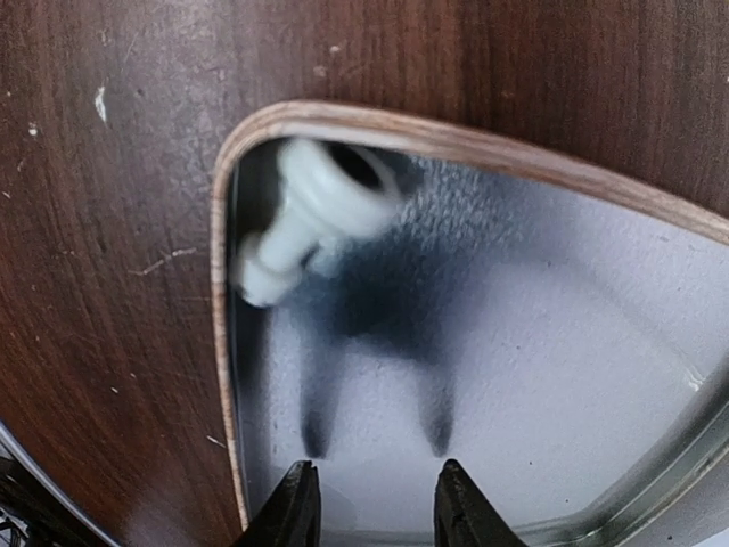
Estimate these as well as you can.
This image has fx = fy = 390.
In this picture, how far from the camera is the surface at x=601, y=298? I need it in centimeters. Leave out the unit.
7.3
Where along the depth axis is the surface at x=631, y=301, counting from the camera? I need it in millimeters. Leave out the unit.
74
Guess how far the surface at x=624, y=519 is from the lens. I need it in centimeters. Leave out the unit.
13.0
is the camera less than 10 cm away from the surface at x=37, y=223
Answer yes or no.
yes
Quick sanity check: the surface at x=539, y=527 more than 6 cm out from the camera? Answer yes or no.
yes
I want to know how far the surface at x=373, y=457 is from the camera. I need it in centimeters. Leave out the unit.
9.9
